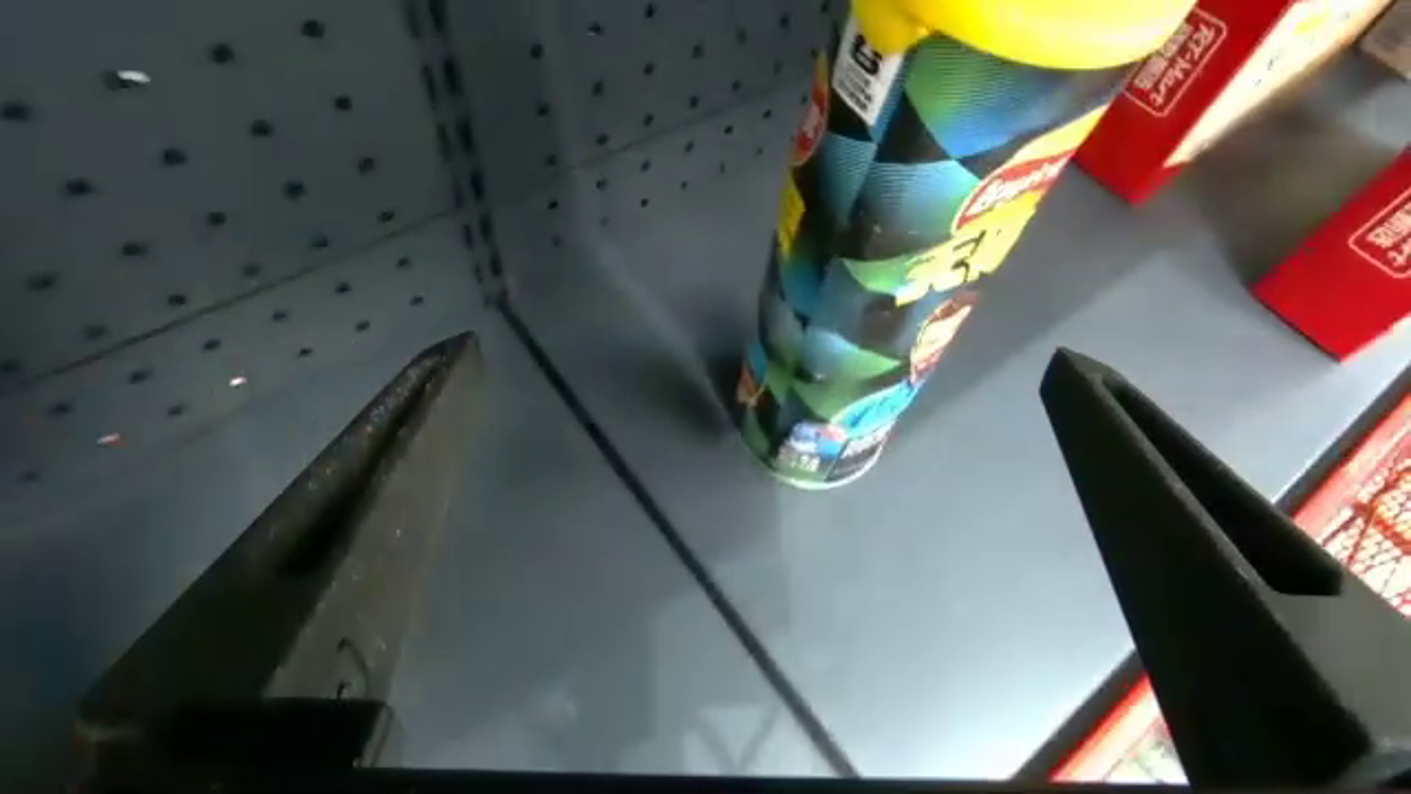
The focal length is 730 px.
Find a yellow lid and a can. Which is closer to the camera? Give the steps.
Yellow lid: pixel (1061, 34), depth ≈ 11.8 cm
Can: pixel (949, 117), depth ≈ 13.9 cm
Compare the depths: 11.8 < 13.9
Closer: yellow lid
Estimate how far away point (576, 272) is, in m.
0.323
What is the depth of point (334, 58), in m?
0.217
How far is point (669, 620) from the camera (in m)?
0.255
